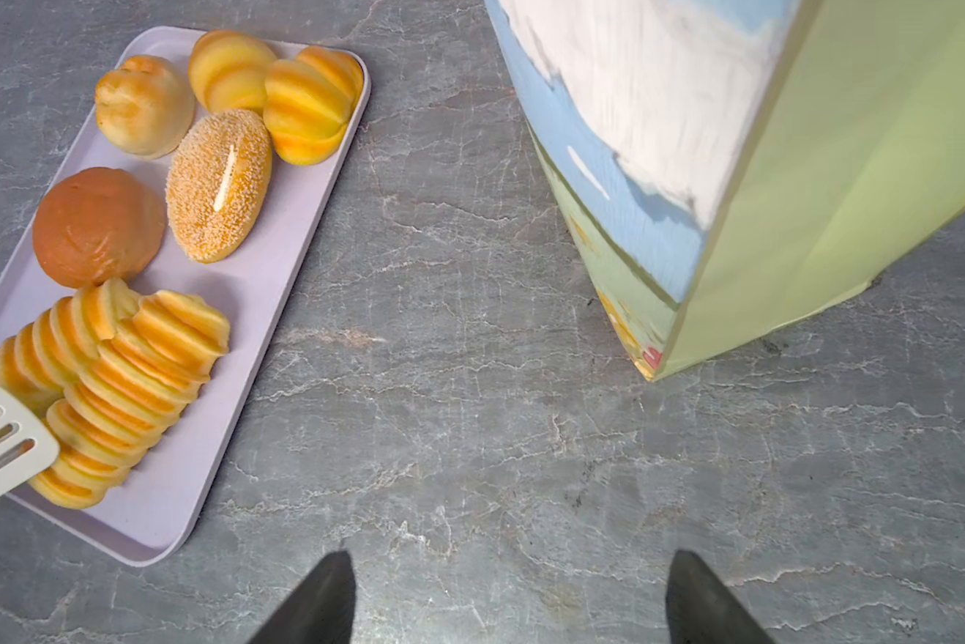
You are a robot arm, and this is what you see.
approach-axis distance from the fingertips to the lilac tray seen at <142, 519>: 181 millimetres.
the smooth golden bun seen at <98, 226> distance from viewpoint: 366 millimetres.
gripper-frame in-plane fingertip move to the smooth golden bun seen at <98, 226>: 299 millimetres to the left, then 33 millimetres down.
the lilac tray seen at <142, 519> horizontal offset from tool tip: 250 millimetres to the left.
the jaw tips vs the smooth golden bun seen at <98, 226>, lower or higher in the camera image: Lower.
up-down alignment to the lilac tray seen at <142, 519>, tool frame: 194 millimetres down.
